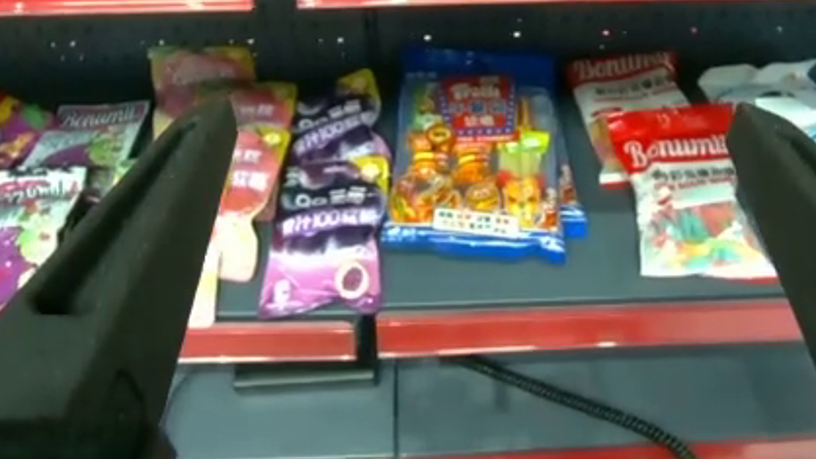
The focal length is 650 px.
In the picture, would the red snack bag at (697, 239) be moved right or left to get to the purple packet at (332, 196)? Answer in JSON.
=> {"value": "left"}
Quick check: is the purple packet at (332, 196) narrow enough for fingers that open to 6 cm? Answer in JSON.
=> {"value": false}
